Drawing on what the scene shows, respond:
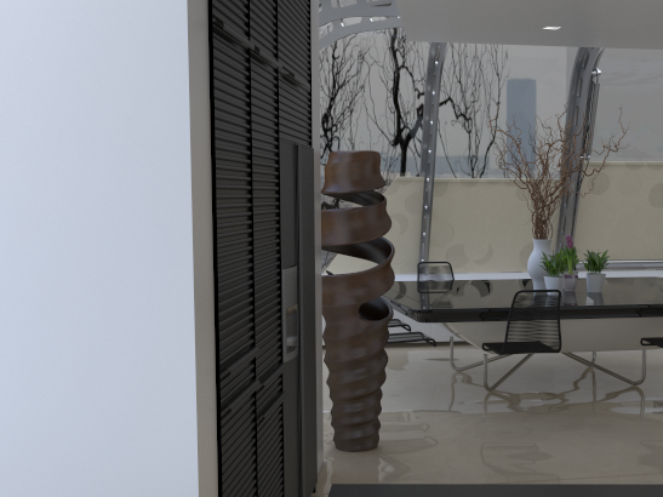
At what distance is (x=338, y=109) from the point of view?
10851mm

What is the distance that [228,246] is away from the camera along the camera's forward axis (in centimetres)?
358

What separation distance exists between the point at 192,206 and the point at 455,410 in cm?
500

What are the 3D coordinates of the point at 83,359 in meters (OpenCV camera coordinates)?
(-0.71, 0.32, 3.16)

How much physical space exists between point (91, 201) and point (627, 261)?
9.43 m

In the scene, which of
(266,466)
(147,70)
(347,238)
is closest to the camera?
(147,70)

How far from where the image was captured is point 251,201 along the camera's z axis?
12.9 ft

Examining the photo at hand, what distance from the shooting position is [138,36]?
309 cm

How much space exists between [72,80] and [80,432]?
100 centimetres

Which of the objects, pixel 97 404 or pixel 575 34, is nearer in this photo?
pixel 97 404

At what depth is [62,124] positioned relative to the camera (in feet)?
10.3

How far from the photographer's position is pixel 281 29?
4.67 meters

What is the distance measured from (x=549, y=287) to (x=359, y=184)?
2.73 metres

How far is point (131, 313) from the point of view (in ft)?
10.3

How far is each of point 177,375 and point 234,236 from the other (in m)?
0.69

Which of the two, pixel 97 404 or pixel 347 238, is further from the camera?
pixel 347 238

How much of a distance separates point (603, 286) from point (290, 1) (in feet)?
17.4

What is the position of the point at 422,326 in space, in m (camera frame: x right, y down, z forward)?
(0.93, 0.80, 10.99)

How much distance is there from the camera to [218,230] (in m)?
3.44

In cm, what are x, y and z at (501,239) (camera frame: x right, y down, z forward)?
(182, -10, 1148)

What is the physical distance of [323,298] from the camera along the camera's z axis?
6.53 metres

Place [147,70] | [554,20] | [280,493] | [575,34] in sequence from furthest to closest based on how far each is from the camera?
[575,34], [554,20], [280,493], [147,70]

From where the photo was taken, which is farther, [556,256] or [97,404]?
[556,256]
